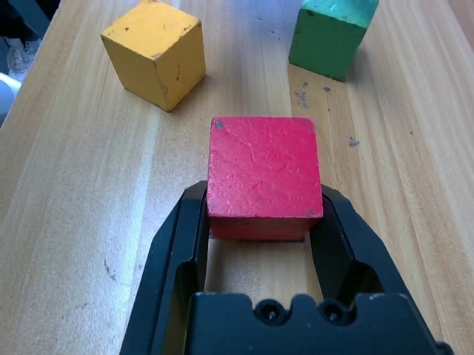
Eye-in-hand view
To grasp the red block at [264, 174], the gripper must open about 3.8 centimeters.
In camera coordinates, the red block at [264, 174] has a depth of 10.1 centimeters.
